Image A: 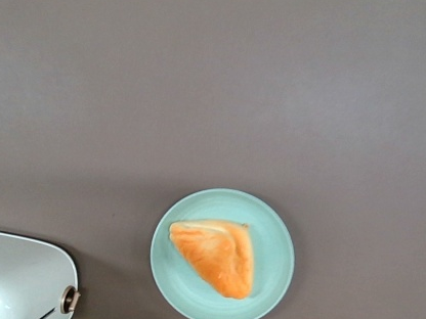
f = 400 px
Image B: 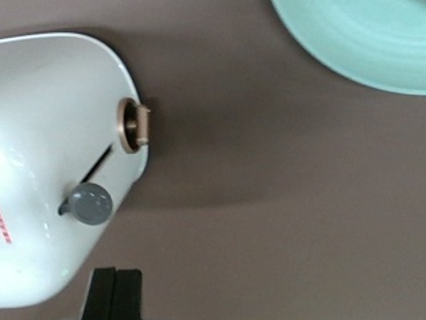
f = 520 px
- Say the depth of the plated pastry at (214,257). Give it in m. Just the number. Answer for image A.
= 0.52
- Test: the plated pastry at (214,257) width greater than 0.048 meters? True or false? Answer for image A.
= True.
